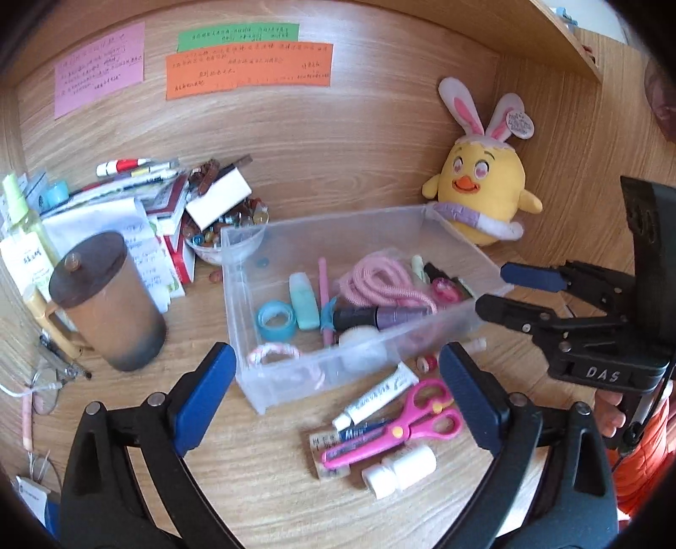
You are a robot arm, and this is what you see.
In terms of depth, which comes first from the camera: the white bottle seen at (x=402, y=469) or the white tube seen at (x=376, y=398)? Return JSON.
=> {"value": "white bottle"}
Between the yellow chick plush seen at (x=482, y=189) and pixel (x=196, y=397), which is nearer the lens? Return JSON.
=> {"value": "pixel (x=196, y=397)"}
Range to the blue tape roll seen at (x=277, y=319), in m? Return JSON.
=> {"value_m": 0.247}
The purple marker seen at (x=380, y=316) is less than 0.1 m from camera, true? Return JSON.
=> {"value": false}
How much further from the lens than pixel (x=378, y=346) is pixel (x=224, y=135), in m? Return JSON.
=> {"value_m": 0.098}
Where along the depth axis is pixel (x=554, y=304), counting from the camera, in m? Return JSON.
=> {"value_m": 0.301}
